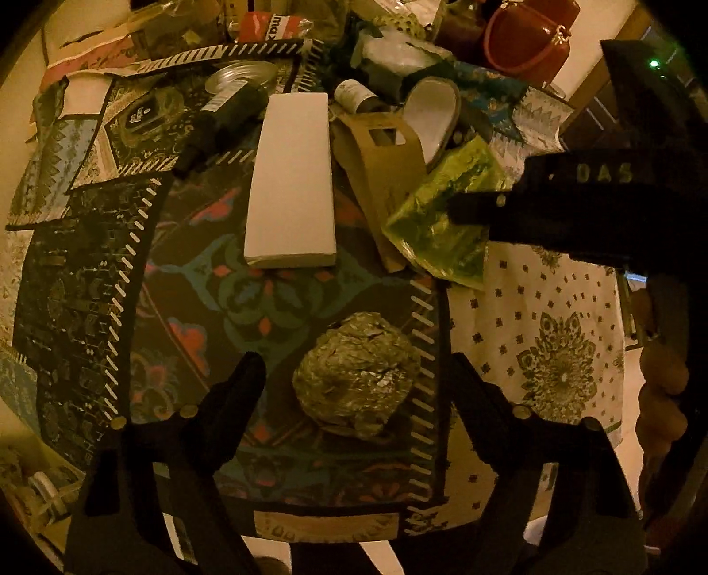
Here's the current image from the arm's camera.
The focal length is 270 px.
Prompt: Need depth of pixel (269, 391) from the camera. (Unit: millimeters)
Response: 137 millimeters or so.

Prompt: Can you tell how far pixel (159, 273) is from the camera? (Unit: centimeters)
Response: The camera is 14.6 centimeters from pixel (159, 273).

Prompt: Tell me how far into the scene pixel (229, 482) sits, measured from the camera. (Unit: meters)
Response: Maybe 0.116 meters.

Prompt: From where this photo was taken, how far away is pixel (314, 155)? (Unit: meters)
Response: It's about 0.162 meters away.

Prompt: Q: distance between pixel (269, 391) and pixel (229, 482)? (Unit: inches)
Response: About 2.6 inches.

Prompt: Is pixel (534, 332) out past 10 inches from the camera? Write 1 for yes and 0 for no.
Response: 0

